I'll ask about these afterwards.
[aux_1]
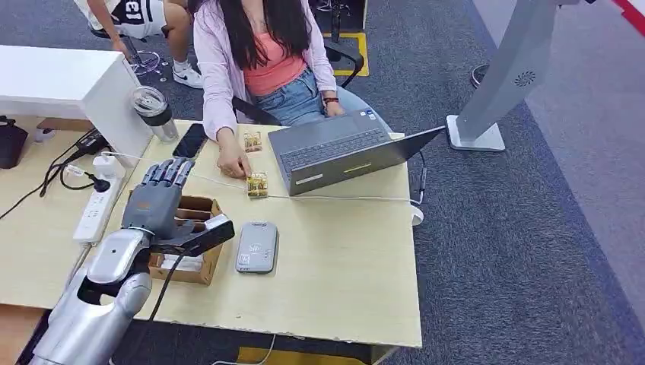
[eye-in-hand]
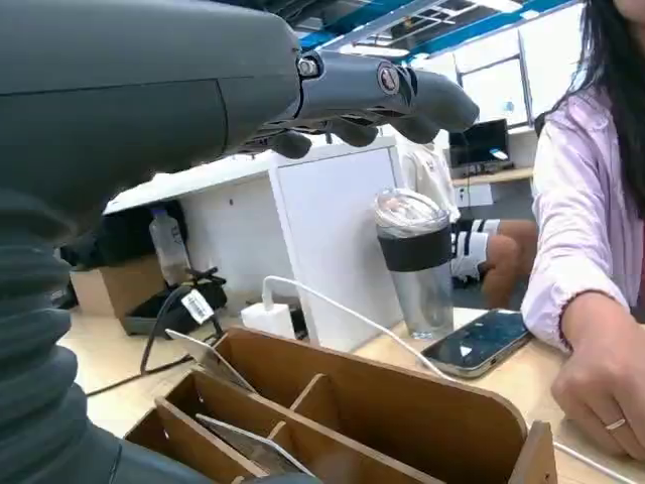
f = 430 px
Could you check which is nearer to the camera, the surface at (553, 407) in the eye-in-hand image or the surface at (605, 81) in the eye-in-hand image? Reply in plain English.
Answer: The closer one is the surface at (553, 407) in the eye-in-hand image.
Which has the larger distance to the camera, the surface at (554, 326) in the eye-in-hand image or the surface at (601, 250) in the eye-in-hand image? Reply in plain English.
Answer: I'd go with the surface at (601, 250) in the eye-in-hand image.
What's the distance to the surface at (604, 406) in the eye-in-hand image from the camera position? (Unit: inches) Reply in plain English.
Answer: It's roughly 10.0 in from the lens.
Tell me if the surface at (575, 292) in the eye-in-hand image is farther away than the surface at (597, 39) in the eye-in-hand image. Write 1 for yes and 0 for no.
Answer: 0
